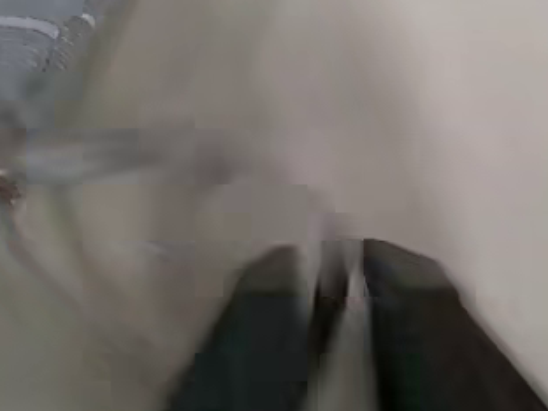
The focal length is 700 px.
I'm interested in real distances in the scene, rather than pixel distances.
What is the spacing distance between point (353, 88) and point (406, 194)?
0.03 metres

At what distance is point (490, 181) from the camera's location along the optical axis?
0.12 metres

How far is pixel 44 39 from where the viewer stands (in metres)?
0.11

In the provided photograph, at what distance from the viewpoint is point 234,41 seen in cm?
13.7

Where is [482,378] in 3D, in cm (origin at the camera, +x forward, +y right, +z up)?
(6.7, 2.0, -1.7)

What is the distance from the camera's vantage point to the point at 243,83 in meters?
0.13

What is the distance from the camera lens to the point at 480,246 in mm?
113

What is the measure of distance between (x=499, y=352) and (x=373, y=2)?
0.10 m

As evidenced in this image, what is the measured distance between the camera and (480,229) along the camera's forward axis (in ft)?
0.38

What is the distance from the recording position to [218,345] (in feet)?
0.24

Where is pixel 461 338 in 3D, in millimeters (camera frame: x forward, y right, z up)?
(71, 20, -14)

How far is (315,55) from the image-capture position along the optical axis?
0.14 metres

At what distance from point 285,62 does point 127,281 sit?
53mm

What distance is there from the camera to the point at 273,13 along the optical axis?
142 mm

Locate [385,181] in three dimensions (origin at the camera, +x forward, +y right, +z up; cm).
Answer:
(12.0, 1.9, 0.4)
